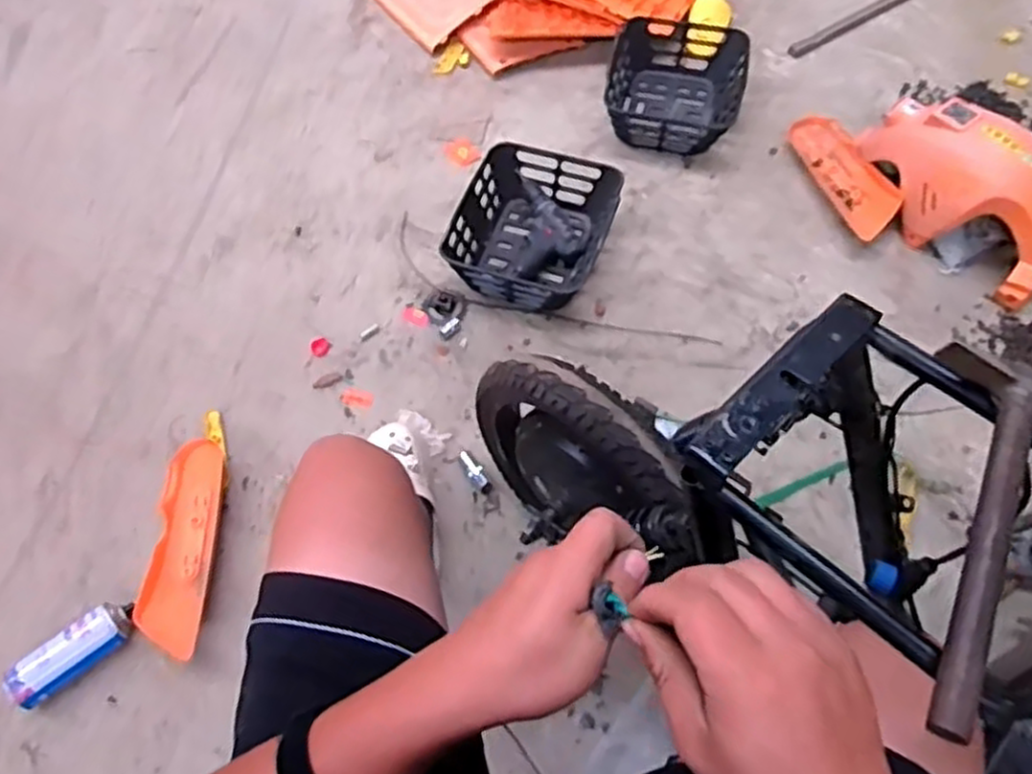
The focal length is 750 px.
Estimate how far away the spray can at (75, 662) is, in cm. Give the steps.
Edges: (7, 694), (131, 606)
Real size ≈ 22.7 cm
Size in pixels = √((131 − 7)² + (694 − 606)²) = 152 px
Distance from the camera = focal length × real size ÷ size in pixels = 750 × 22.7 ÷ 152 = 112.0 cm
